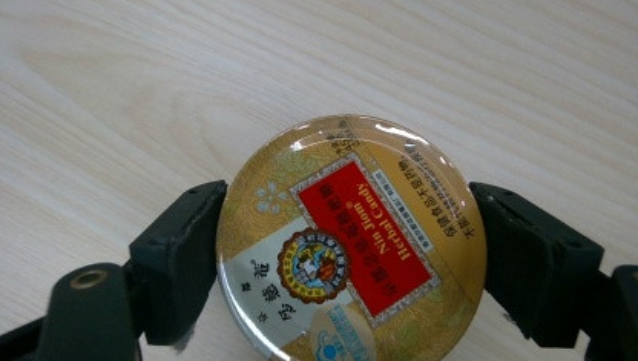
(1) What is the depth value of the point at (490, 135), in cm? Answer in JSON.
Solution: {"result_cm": 16.3}
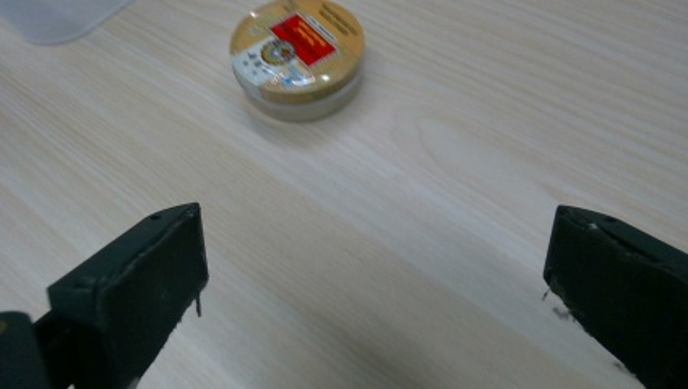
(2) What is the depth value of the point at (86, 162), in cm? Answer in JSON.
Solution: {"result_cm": 17.9}
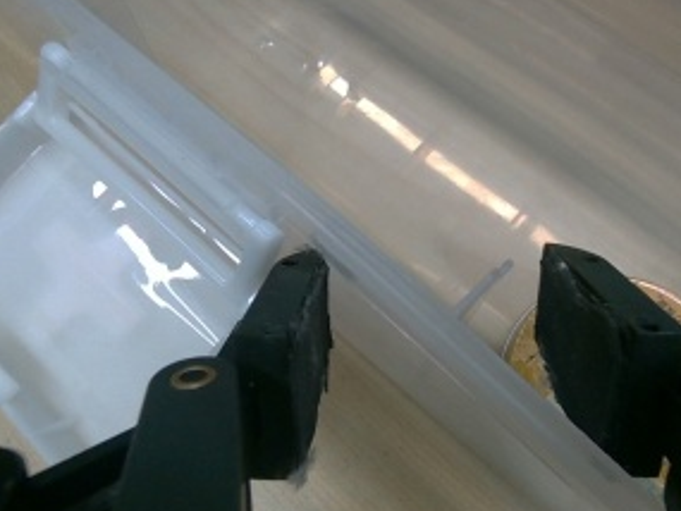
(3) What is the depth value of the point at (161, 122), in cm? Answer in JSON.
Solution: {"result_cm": 15.6}
